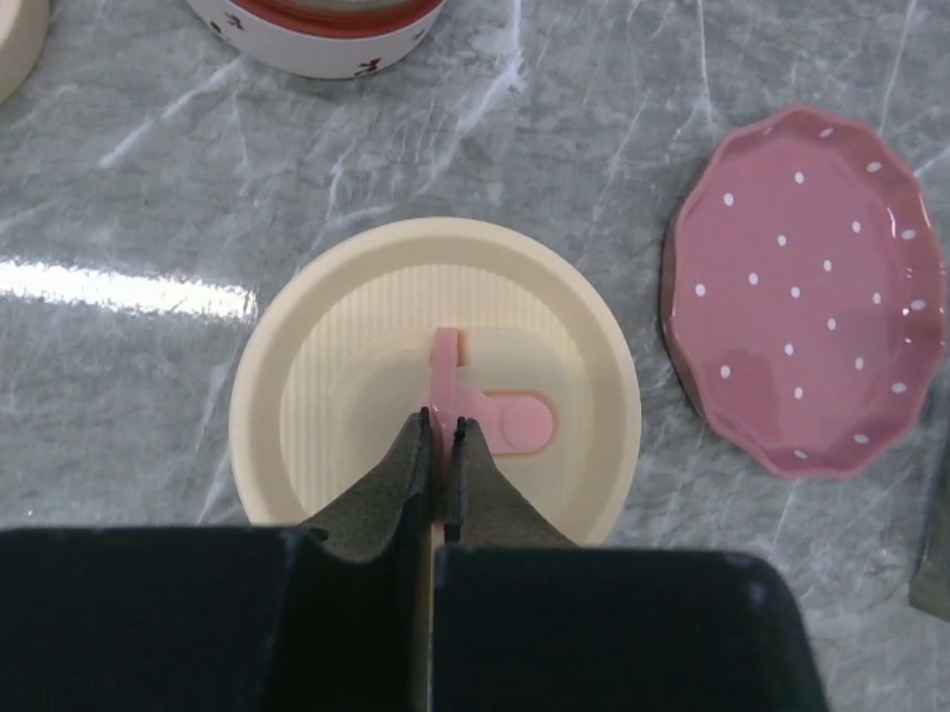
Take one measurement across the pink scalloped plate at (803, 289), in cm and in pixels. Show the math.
Actual size ≈ 19.2 cm
Edge pixels: (803, 107), (803, 476)
Size in pixels = 476 - 107 = 369 px
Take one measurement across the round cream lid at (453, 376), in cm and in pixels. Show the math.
Actual size ≈ 11.2 cm
Edge pixels: (241, 363), (638, 388)
Size in pixels = √((638 - 241)² + (388 - 363)²) = 398 px
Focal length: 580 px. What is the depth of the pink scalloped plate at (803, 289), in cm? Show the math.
Distance = focal length · actual size / size in pixels = 580 · 19.2 / 369 = 30.2 cm
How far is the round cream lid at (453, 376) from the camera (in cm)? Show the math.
Distance = focal length · actual size / size in pixels = 580 · 11.2 / 398 = 16.3 cm
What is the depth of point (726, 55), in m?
0.312
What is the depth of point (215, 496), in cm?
22.5
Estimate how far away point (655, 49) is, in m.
0.296
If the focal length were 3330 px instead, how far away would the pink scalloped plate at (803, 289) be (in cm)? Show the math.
Distance = focal length · actual size / size in pixels = 3330 · 19.2 / 369 = 173.3 cm
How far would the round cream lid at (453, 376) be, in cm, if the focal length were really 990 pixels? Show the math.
Distance = focal length · actual size / size in pixels = 990 · 11.2 / 398 = 27.9 cm
